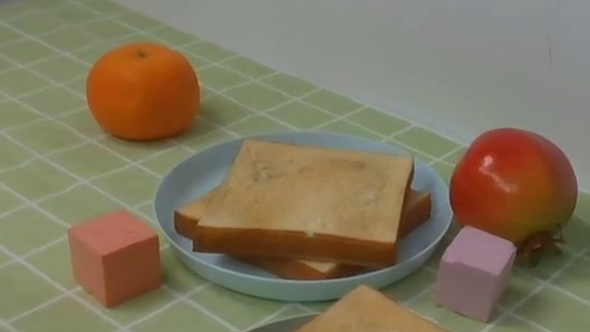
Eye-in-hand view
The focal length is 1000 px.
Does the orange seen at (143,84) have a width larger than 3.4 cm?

yes

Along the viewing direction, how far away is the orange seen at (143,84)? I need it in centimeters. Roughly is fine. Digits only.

70

